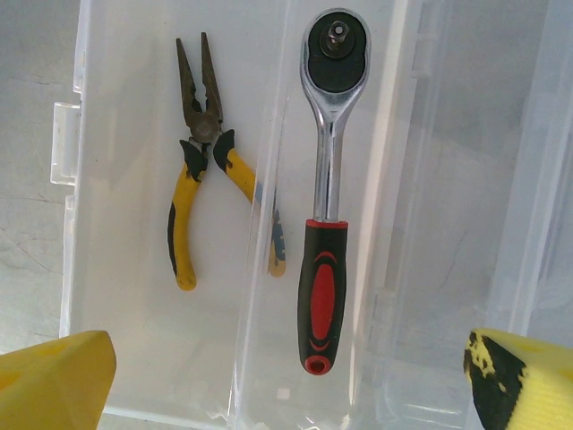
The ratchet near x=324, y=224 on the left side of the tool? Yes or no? No.
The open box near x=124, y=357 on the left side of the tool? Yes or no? Yes.
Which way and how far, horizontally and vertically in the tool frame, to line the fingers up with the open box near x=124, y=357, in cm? Left: 11.6 centimeters; down: 13.1 centimeters.
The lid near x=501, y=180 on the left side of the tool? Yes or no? No.
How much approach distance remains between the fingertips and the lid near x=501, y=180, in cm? About 14.0 centimeters.
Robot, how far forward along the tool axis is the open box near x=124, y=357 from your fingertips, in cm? About 11.3 centimeters.
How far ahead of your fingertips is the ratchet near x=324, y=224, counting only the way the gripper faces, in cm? About 5.9 centimeters.
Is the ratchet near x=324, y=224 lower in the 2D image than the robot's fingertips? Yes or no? No.
